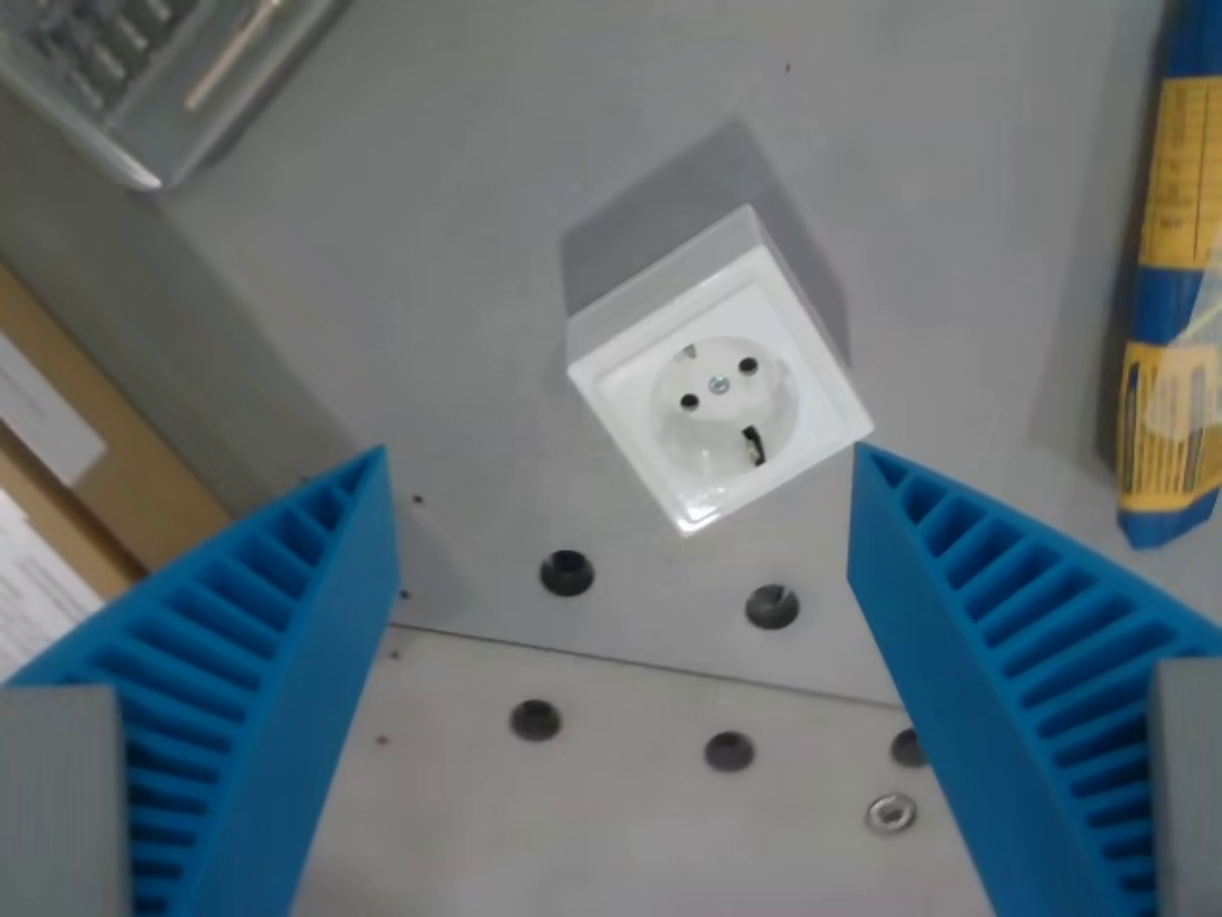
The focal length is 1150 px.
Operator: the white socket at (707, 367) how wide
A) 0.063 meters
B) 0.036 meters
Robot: A
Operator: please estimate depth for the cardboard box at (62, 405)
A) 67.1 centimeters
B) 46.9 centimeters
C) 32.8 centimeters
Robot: C
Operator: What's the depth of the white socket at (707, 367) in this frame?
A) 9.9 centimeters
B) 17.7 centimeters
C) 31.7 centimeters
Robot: C
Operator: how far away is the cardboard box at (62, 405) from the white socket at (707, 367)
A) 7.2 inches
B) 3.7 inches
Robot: A
